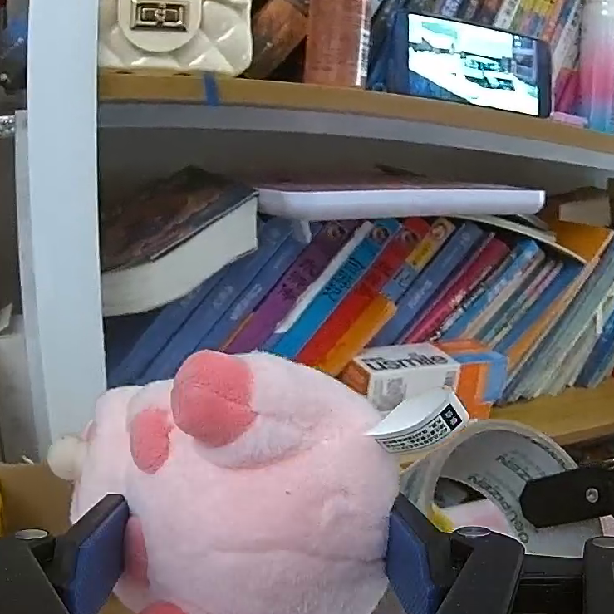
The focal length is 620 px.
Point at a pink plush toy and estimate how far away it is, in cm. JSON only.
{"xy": [247, 469], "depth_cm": 12.4}
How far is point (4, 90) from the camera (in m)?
0.370
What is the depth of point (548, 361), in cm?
61.2
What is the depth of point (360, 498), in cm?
12.5
